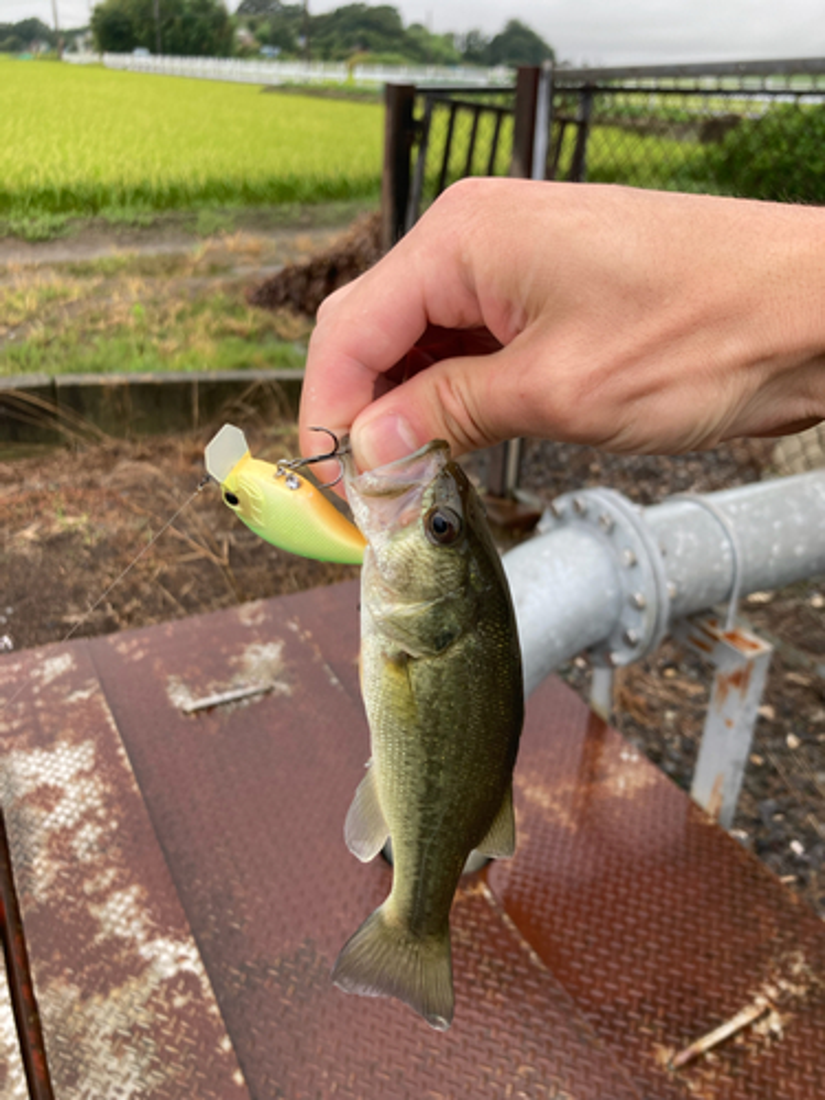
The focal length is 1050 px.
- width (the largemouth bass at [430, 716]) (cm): 4.2
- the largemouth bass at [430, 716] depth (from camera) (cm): 29.4
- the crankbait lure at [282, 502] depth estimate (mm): 288
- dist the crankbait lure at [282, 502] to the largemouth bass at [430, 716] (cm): 7.2
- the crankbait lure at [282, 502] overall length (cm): 5.3
